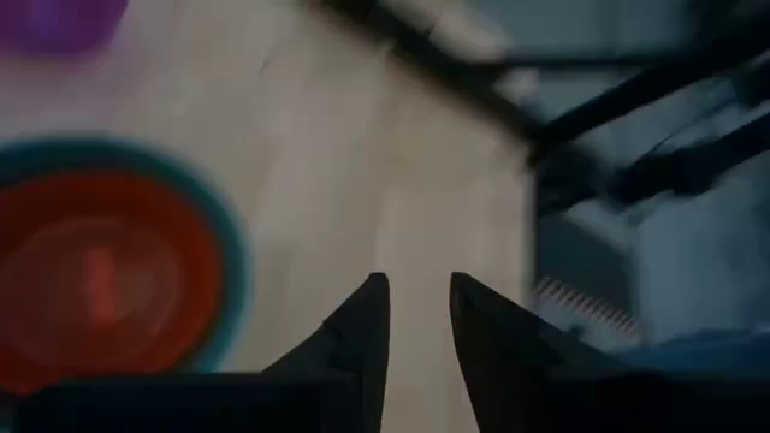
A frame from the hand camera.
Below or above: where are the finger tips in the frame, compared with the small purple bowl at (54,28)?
Below

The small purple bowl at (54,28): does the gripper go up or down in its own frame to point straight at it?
Up

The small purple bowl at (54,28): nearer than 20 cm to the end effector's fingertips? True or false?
False

